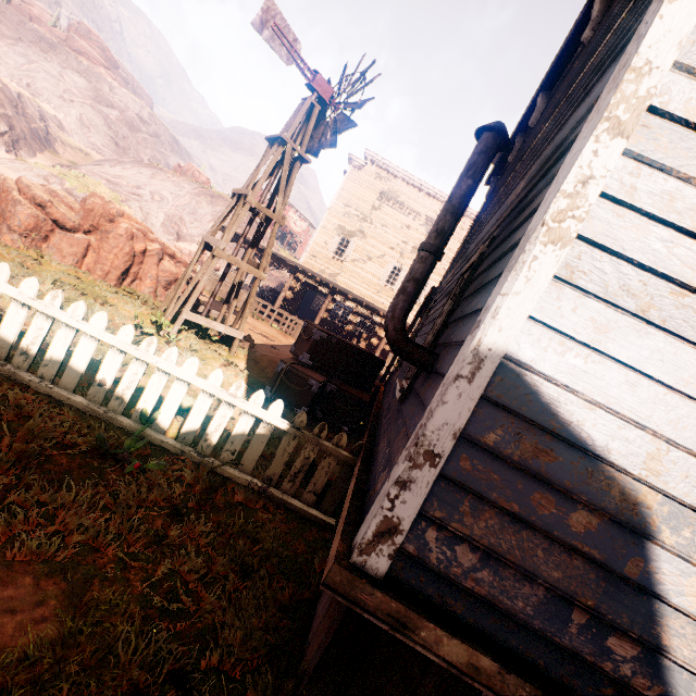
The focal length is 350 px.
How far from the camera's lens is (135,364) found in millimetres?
3609

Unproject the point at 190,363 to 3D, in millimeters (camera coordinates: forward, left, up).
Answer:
(3650, 1648, -165)

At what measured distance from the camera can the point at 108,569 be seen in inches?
89.6

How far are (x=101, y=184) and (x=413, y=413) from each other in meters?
38.7

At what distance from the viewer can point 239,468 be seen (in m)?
3.78

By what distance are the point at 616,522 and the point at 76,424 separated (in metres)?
4.36

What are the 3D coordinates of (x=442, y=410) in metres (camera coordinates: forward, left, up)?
(1.66, -0.45, -0.30)

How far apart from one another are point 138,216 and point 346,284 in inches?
790

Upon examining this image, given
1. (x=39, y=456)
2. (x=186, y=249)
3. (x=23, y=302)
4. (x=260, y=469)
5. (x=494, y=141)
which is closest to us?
(x=494, y=141)

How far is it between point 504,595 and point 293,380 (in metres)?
5.86

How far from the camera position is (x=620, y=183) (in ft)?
5.20

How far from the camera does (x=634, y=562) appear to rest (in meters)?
1.58

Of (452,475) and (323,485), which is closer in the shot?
(452,475)

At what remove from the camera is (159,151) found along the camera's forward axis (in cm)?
6312

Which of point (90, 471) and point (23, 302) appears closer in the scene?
point (90, 471)

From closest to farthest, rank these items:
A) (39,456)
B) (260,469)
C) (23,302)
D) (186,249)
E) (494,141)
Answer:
(494,141)
(39,456)
(23,302)
(260,469)
(186,249)

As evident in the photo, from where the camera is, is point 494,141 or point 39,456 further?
point 39,456

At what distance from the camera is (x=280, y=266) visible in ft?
96.4

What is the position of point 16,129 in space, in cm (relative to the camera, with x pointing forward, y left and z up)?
(3478, 3310, 2179)

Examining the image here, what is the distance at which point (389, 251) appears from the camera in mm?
23703

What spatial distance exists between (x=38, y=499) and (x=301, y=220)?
196 ft

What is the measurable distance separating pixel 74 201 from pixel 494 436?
12070 mm

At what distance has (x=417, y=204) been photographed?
23531mm
